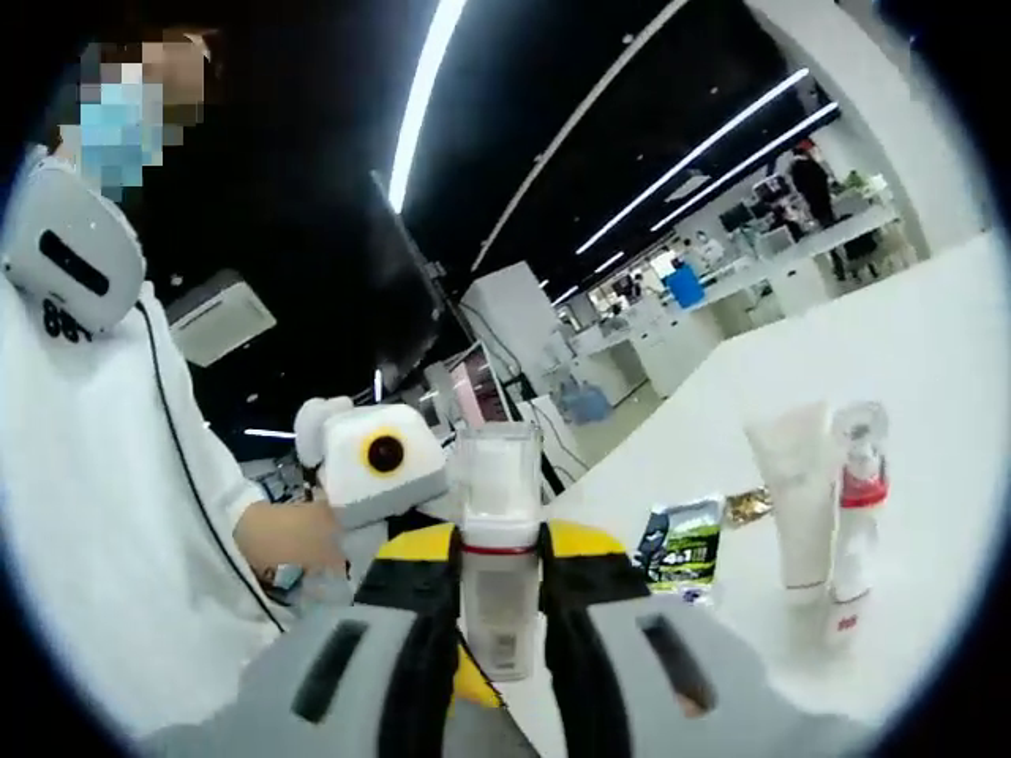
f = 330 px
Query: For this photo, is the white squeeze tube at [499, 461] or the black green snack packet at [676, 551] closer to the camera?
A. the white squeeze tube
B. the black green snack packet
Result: A
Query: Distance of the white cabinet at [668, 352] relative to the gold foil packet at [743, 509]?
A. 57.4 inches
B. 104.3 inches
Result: B
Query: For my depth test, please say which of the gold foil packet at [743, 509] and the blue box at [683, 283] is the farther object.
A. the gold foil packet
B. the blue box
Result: B
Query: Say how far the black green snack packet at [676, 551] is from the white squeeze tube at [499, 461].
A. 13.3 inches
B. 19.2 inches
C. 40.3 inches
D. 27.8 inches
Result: A
